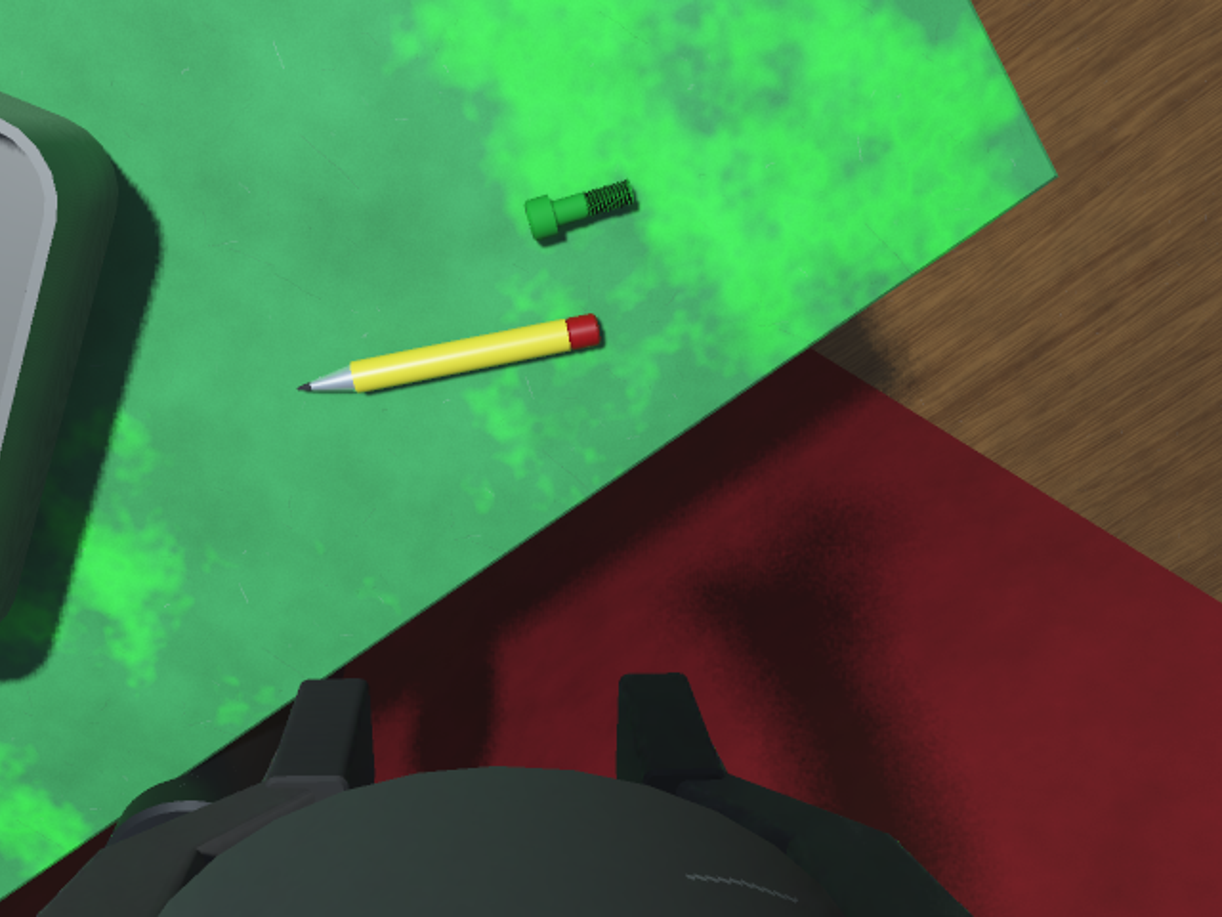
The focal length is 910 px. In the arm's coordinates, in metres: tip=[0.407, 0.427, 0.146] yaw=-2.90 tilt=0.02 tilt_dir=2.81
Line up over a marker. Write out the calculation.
Marker: pixel (461, 356)
Spot straight below the gripper: (478, 353)
Error right in the image: about -0.006 m
Error up in the image: about -0.001 m
Image right, in the arm's axes = (cos(yaw), sin(yaw)) = (cos(-2.90), sin(-2.90)) = (-0.971, -0.239)
Image up, in the arm's axes = (-sin(yaw), cos(yaw)) = (0.239, -0.971)
Move = error right * image right + error up * image up = -0.006 * (-0.971, -0.239) + (-0.001) * (0.239, -0.971) = (0.006, 0.002) m
Target = tip + move = (0.407, 0.427) + (0.006, 0.002) = (0.413, 0.429) m
Length of the move = sqrt(0.006^2 + 0.002^2) = 0.006 m
Lined up before the move (within 0.02 m)? 0.006 < 0.02, so yes
